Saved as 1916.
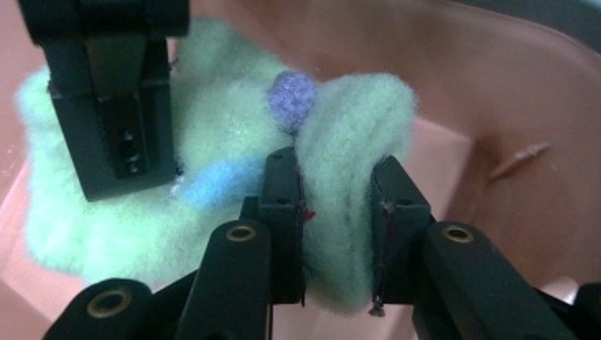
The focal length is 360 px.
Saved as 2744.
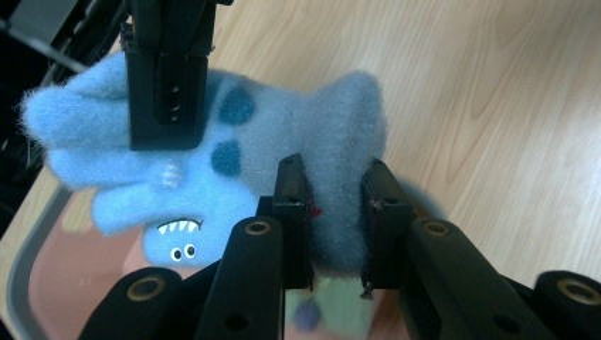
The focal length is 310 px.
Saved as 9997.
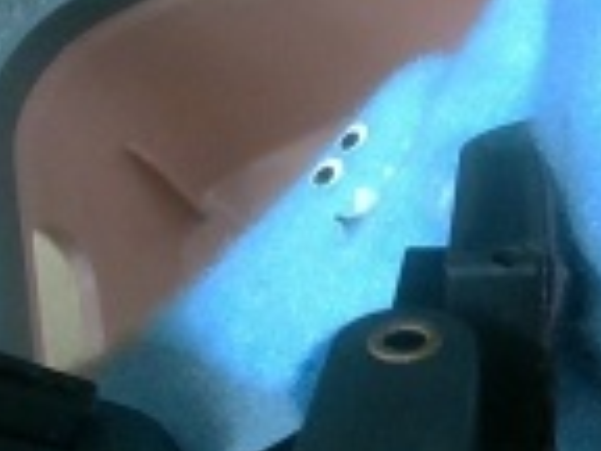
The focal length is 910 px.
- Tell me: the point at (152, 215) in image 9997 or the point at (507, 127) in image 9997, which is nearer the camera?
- The point at (507, 127) in image 9997.
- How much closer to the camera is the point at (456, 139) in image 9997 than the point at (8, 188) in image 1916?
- 4.3 inches.
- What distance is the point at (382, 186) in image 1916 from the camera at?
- ~3.2 inches.
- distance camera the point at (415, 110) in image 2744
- ~9.3 inches.
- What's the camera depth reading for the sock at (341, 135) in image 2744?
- ~3.5 inches.
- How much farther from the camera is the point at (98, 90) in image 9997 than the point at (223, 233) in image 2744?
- 6.7 inches.
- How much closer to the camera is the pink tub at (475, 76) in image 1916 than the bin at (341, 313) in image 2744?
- 2.7 inches.
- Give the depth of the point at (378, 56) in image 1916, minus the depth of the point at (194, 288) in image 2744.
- 2.6 inches.
